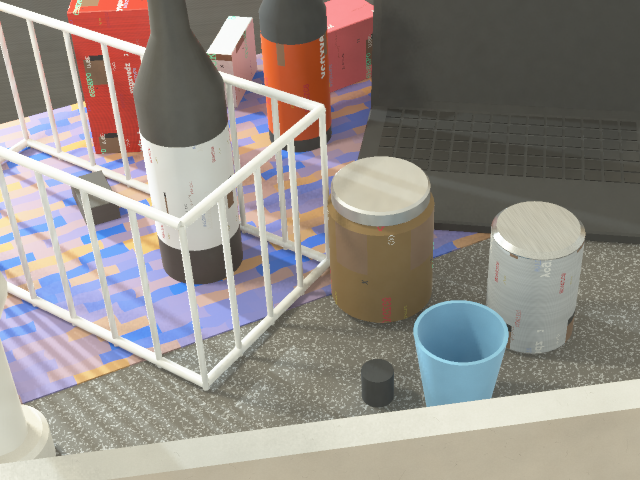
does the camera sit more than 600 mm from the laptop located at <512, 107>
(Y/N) Y
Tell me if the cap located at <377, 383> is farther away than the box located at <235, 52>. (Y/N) N
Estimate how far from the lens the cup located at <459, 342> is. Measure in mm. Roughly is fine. about 875 mm
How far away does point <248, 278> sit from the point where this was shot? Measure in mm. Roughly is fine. about 1008 mm
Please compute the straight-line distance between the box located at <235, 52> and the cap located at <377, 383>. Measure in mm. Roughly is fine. about 493 mm
